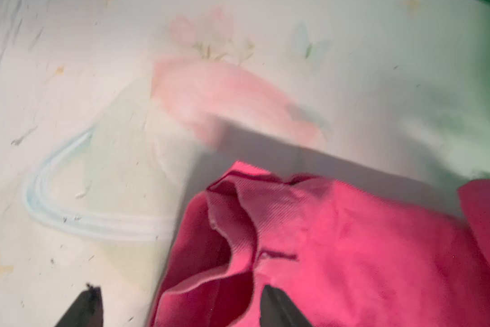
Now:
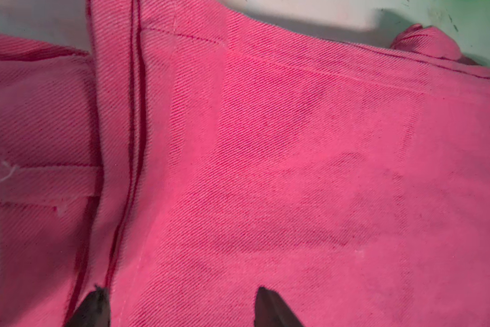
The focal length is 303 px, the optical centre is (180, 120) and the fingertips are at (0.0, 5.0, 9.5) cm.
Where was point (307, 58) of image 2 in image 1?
[381, 211]
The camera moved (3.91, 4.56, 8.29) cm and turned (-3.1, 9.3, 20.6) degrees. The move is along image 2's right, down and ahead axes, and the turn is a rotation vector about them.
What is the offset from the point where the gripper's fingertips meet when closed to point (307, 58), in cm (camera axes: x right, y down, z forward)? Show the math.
Match in image 1: (381, 211)
Lens distortion: small, but non-square pixels can throw off triangulation
Estimated depth ≈ 18.5 cm
Right of the camera ≈ 7.8 cm
Down from the camera ≈ -3.5 cm
Offset = (right, down, depth) − fingertips = (7.8, -3.5, 18.5) − (0.0, 5.0, 9.5) = (7.8, -8.5, 9.0) cm
If I closed now, would that point be between the fingertips? no
